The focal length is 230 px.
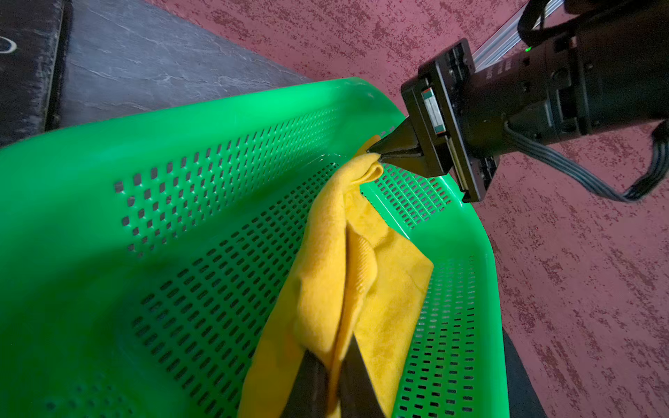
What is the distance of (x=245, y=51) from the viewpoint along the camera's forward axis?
0.34 meters

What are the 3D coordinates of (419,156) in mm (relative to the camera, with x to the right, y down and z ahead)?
(70, -38, 189)

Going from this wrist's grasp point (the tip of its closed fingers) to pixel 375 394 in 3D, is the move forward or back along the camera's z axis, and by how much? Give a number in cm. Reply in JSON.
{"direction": "back", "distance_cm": 3.1}

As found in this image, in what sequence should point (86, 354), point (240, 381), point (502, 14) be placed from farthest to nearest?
1. point (502, 14)
2. point (240, 381)
3. point (86, 354)

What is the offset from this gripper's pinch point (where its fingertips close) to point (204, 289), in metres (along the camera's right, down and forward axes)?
(-0.085, 0.001, 0.060)

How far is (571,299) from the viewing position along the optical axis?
1.341 feet

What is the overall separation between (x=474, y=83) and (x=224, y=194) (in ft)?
0.61

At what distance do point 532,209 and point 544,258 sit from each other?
0.09 m

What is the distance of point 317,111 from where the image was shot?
0.21 metres

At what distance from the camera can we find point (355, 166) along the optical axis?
193mm

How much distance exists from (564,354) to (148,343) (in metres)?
0.61

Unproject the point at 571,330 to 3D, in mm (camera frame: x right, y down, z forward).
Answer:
(417, 202, 407)

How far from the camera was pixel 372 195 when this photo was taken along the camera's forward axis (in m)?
0.30

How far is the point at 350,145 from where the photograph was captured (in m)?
0.31

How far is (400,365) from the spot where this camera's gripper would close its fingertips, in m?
0.13

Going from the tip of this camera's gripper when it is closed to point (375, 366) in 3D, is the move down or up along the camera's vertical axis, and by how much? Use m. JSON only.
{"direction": "down", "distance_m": 0.061}

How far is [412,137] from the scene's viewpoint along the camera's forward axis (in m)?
0.19

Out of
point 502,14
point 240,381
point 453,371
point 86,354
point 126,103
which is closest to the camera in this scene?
point 86,354

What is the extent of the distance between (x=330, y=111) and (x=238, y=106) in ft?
0.40

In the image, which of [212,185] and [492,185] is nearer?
[212,185]

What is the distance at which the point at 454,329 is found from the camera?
201 mm

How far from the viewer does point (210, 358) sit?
0.14 metres

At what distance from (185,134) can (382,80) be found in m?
0.49

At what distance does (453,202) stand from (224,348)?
27.8 cm

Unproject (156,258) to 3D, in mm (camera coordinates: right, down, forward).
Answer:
(-105, 29, 140)

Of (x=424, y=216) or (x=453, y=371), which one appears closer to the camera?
(x=453, y=371)
